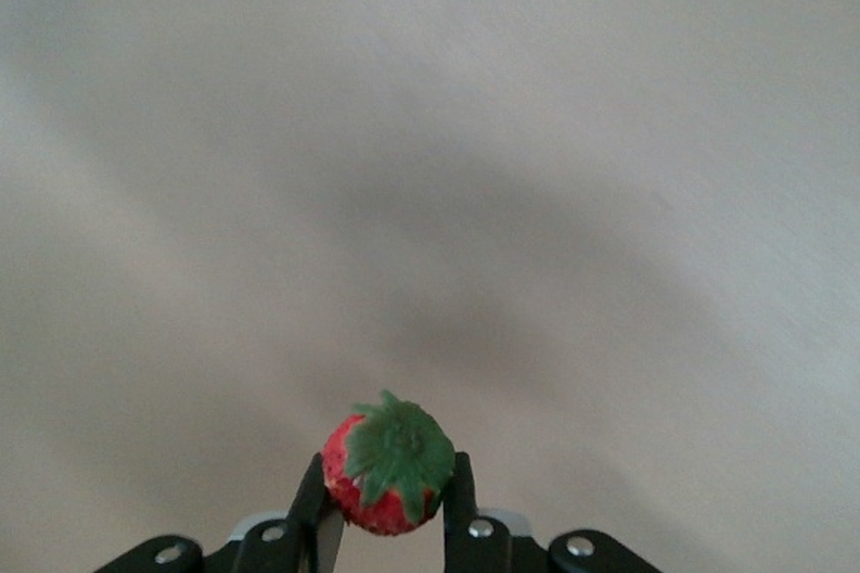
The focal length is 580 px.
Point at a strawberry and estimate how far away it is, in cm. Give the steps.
Location: (384, 466)
Endpoints: (346, 516), (433, 418)
Size in the image = √((433 − 346)² + (516 − 418)²) = 131 px
Actual size ≈ 3.3 cm
Depth = focal length × actual size ÷ size in the image = 580 × 3.3 ÷ 131 = 14.6 cm
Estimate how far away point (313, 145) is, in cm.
25.5
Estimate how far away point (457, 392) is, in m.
0.235
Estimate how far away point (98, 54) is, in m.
0.300
